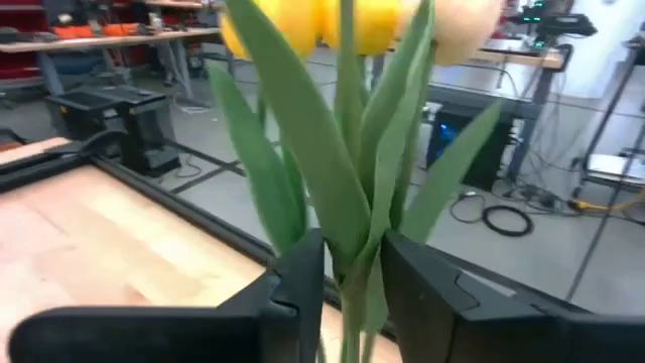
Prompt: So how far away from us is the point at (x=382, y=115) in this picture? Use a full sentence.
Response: Relative to the camera, the point at (x=382, y=115) sits at a depth of 0.11 meters.

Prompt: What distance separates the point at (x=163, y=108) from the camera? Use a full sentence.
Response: Seen from the camera, the point at (x=163, y=108) lies at a depth of 2.18 meters.

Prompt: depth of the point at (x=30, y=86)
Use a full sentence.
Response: The distance between the lens and the point at (x=30, y=86) is 3.18 meters.

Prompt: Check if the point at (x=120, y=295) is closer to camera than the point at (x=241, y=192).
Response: yes

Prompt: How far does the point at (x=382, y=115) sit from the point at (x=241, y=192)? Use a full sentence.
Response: The 3D distance between the point at (x=241, y=192) and the point at (x=382, y=115) comes to 2.08 meters.

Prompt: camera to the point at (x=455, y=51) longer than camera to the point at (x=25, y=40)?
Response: no

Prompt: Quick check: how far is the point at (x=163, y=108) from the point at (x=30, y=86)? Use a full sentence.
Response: The estimated distance from the point at (x=30, y=86) to the point at (x=163, y=108) is 2.12 meters.

